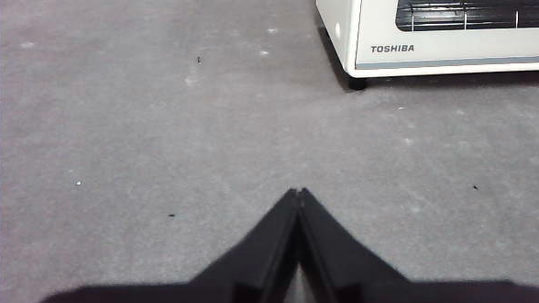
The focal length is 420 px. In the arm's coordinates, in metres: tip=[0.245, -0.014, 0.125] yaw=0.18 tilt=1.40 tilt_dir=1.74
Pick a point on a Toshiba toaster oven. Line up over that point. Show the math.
Toshiba toaster oven: at (483, 12)
Where the gripper would land: below the picture
Error right in the picture ≈ 0.172 m
Error up in the picture ≈ 0.290 m
Picture right, in the arm's axes = (cos(yaw), sin(yaw)) = (cos(0.18), sin(0.18)) = (0.984, 0.179)
Picture up, in the arm's axes = (-sin(yaw), cos(yaw)) = (-0.179, 0.984)
Move = error right * picture right + error up * picture up = 0.172 * (0.984, 0.179) + 0.290 * (-0.179, 0.984) = (0.117, 0.316) m
Target = tip + move = (0.245, -0.014) + (0.117, 0.316) = (0.362, 0.302) m
Length of the move = sqrt(0.117^2 + 0.316^2) = 0.337 m
Lined up already (within 0.02 m)? 0.337 >= 0.02, so no
